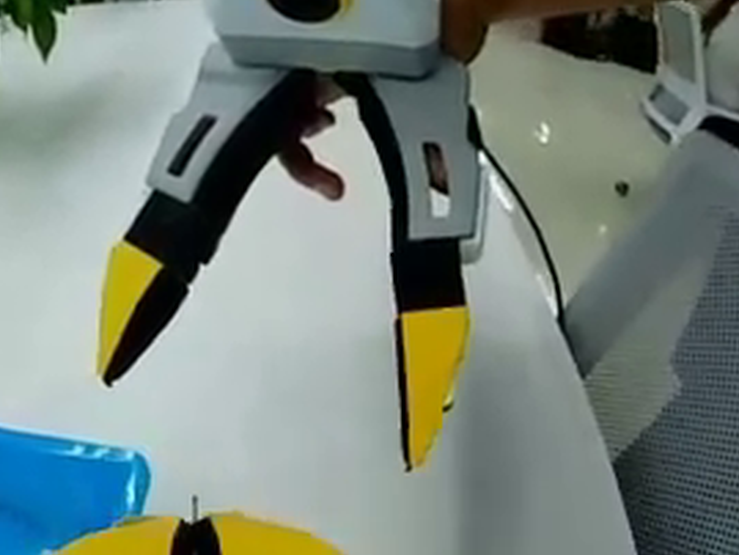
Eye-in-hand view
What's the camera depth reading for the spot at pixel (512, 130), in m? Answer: 3.088 metres.
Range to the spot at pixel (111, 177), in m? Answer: 0.512 metres.
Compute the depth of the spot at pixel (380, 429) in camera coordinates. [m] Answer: 0.303 metres.
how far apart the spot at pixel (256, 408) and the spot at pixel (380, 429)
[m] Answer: 0.068 metres.
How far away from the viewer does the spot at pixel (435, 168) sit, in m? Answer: 0.190 metres.
